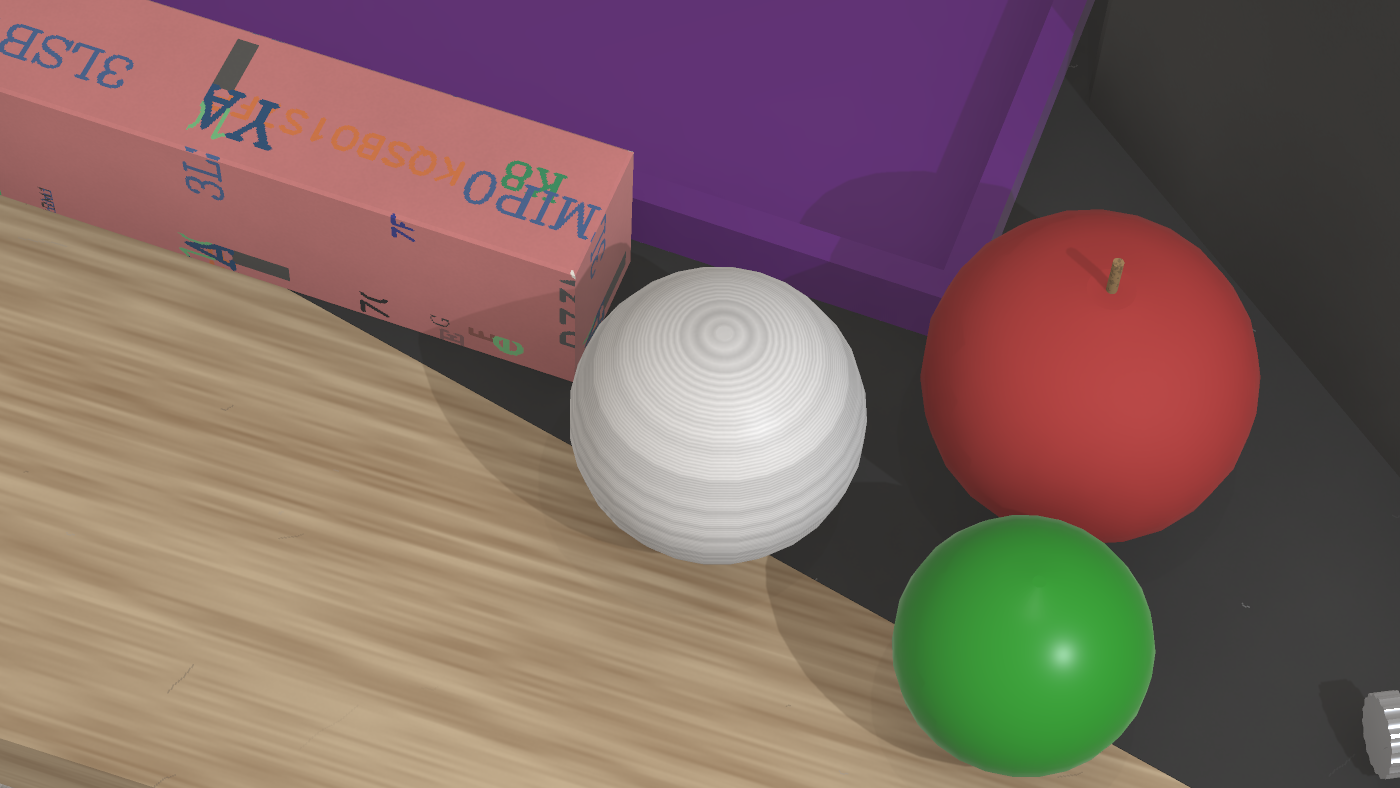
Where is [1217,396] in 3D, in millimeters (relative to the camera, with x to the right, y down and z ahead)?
(113, 1, 696)

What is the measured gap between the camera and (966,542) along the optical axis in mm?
683

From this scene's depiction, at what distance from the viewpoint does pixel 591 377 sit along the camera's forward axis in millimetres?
701

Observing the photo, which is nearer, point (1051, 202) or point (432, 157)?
point (432, 157)

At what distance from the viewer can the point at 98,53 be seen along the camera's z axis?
750 millimetres

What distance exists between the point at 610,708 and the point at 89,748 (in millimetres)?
115

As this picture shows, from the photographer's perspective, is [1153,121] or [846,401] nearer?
[846,401]

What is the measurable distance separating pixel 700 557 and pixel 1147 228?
0.12 m

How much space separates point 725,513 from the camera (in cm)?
69.1

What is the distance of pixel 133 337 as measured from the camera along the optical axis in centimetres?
76.3

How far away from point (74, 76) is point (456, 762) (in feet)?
0.61

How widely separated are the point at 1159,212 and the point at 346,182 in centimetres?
20.4

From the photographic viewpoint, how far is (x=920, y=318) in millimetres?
766

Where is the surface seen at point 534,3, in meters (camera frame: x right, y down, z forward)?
(-0.042, -0.100, 0.818)

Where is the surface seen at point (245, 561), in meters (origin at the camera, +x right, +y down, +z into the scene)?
(-0.104, 0.038, 0.731)

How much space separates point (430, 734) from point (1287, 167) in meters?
0.23

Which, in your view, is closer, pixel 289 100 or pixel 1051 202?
pixel 289 100

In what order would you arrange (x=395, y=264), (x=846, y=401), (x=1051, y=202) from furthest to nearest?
(x=1051, y=202), (x=395, y=264), (x=846, y=401)

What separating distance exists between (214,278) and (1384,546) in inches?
11.23

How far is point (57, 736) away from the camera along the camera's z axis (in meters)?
0.71

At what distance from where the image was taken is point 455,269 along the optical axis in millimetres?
737

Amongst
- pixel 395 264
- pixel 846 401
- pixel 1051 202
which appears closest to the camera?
pixel 846 401

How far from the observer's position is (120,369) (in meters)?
0.76
